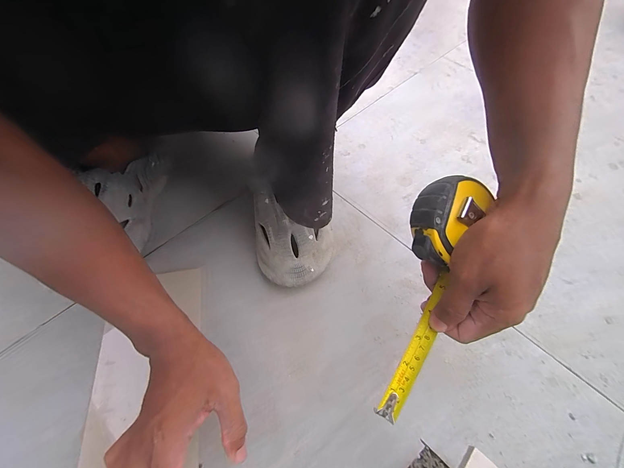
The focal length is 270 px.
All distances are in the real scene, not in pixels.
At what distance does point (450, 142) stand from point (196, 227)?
1.764 ft

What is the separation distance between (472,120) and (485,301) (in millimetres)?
552

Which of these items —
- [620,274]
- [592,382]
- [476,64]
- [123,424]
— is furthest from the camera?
[620,274]

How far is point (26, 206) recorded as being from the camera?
0.697 feet

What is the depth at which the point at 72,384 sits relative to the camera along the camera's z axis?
31.5cm

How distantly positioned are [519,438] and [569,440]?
0.211ft

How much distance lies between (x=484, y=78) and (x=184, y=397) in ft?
1.208

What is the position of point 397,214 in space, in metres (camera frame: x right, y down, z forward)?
(0.149, -0.033, 0.464)

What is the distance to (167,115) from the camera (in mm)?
476

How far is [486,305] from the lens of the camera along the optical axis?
0.668 feet

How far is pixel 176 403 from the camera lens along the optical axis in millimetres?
216

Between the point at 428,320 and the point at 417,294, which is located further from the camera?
the point at 417,294

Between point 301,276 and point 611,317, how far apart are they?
1.527 ft

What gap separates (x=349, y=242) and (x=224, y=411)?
0.280 m

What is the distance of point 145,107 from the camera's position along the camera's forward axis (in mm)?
454

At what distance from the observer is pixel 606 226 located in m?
0.482

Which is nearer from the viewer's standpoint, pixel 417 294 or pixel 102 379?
pixel 102 379

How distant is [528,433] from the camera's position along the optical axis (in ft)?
1.030

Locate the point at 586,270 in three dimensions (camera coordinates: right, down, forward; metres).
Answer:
(0.450, 0.059, 0.439)

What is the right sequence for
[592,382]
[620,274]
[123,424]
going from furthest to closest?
[620,274], [592,382], [123,424]

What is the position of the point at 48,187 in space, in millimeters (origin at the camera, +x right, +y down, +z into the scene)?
(-222, -39, 225)

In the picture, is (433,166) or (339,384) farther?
(433,166)

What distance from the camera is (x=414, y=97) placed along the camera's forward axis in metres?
0.650
